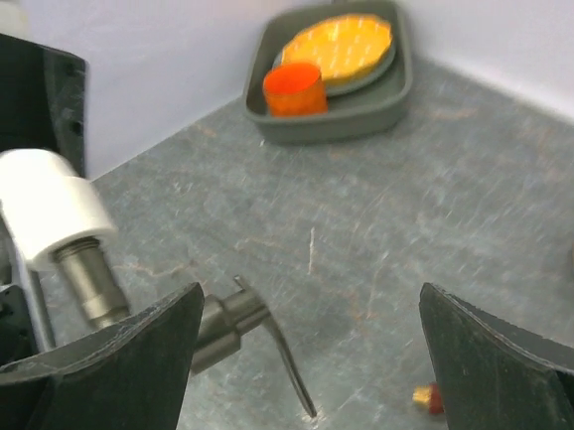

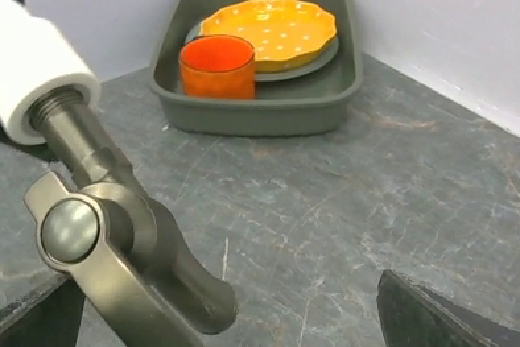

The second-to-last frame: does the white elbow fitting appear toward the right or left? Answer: left
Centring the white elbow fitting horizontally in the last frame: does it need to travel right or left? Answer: right
